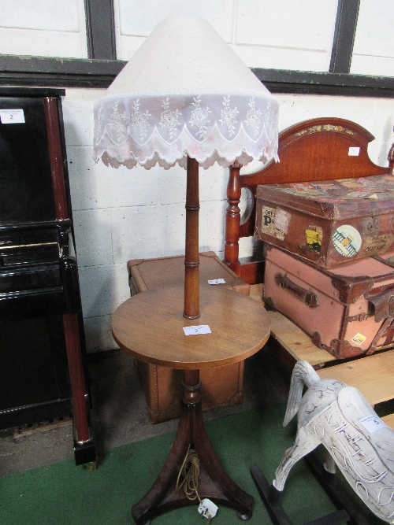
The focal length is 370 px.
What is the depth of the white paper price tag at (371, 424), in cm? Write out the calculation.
Opposite edges: (358, 421), (388, 427)
Actual size ≈ 8.2 cm
Size in the image = √((388 − 358)² + (427 − 421)²) = 31 px
Distance = focal length × actual size / size in the image = 370 × 8.2 / 31 = 97.9 cm
